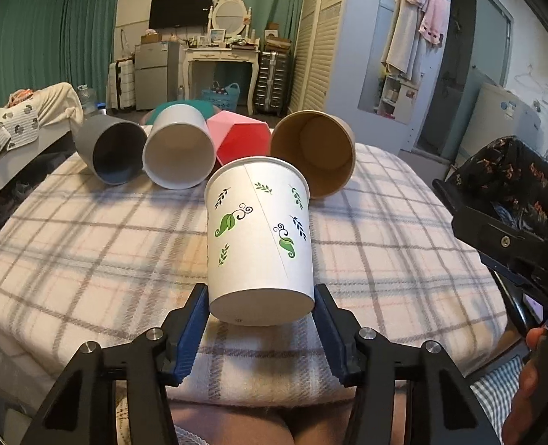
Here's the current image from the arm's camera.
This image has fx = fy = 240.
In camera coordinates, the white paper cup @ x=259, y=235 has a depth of 0.3 feet.
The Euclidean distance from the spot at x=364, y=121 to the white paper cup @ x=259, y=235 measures 4.7 feet.
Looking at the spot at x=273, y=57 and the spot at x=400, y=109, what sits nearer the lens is the spot at x=400, y=109.
